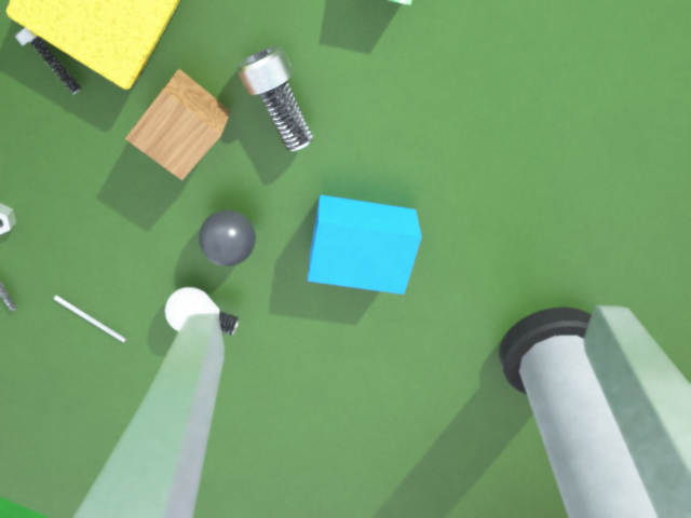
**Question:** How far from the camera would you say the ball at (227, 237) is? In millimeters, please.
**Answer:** 392 millimeters.

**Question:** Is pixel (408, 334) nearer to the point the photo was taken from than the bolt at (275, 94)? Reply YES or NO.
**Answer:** NO.

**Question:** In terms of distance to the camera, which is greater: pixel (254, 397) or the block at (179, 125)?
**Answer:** Pixel (254, 397).

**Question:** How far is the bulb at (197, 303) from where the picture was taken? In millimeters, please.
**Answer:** 439 millimeters.

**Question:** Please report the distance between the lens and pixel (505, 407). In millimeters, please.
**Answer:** 548 millimeters.

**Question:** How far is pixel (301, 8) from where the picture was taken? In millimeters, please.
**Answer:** 344 millimeters.

